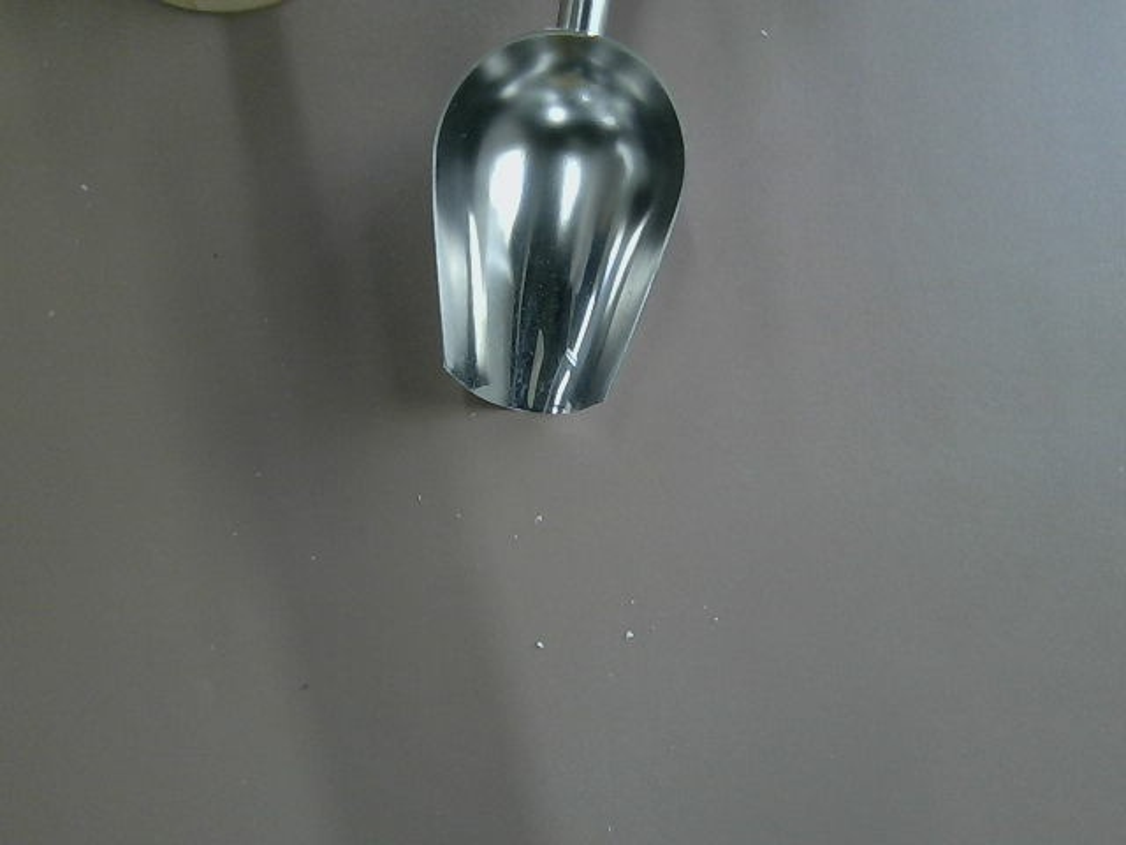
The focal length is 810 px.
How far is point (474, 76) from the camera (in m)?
0.303
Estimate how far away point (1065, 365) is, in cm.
34.6
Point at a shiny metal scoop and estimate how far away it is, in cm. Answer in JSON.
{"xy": [560, 145], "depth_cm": 32.5}
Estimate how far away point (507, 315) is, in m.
0.334
